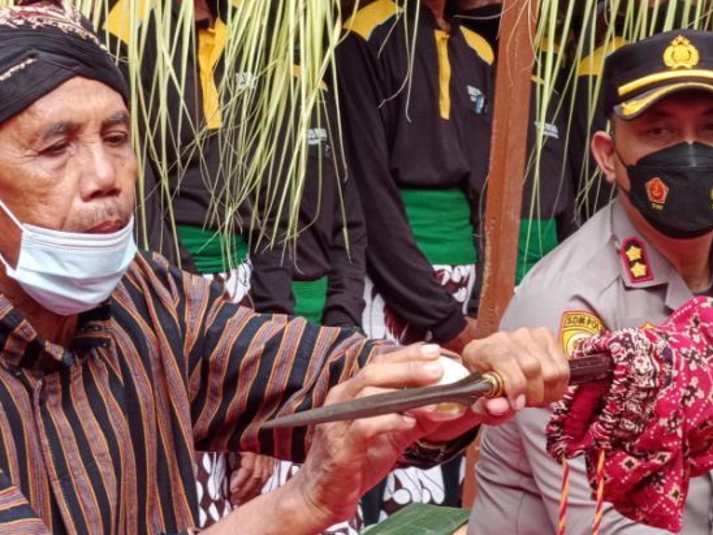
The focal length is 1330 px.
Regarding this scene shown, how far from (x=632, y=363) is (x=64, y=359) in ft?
2.61

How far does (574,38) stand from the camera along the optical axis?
12.6 feet

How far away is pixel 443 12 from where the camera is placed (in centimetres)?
419

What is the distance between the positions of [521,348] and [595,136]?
1214mm

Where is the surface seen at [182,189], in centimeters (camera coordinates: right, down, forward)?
(-44, -20, 339)

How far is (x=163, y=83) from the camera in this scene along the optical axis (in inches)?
103

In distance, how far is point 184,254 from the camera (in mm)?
3312

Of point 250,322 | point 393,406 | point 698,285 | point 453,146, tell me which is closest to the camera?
point 393,406

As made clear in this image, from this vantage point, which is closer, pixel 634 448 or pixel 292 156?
pixel 634 448

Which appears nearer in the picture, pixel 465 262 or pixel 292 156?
pixel 292 156

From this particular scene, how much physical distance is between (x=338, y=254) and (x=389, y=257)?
180 mm

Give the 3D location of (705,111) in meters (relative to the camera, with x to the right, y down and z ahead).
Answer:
(0.68, -0.31, 2.58)

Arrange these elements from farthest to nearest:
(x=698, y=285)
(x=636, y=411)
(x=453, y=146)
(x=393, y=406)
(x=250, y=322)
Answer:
(x=453, y=146), (x=698, y=285), (x=250, y=322), (x=636, y=411), (x=393, y=406)

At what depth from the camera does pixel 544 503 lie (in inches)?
96.7

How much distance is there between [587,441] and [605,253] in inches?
31.9

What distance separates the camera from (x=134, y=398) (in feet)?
6.57

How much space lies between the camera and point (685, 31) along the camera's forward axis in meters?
2.65

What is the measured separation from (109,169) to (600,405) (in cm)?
75

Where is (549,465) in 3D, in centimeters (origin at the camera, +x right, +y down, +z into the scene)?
(35, 35, 238)

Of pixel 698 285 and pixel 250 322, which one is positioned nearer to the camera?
pixel 250 322

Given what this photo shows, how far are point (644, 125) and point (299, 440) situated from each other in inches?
39.2

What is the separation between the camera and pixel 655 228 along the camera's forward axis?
101 inches

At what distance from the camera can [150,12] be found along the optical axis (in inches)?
109
